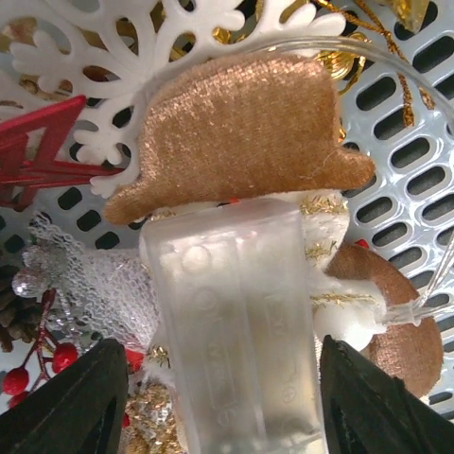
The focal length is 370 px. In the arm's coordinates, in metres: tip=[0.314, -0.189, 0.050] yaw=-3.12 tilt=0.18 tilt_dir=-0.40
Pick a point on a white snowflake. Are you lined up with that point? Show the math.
White snowflake: at (137, 75)
Spot straight below the gripper: (226, 358)
Gap right in the picture ≈ -0.023 m
Gap up in the picture ≈ 0.068 m
Picture right, in the arm's axes = (cos(yaw), sin(yaw)) = (cos(-3.12), sin(-3.12)) = (-1.000, -0.022)
Picture up, in the arm's axes = (-sin(yaw), cos(yaw)) = (0.022, -1.000)
Move = gap right · picture right + gap up · picture up = -0.023 · (-1.000, -0.022) + 0.068 · (0.022, -1.000) = (0.024, -0.067) m
Goal = tip + move = (0.314, -0.189) + (0.024, -0.067) = (0.338, -0.256) m
Length of the move = √(0.024² + (-0.067)²) = 0.071 m
Lined up (within 0.02 m)? 0.071 ≥ 0.02, so no
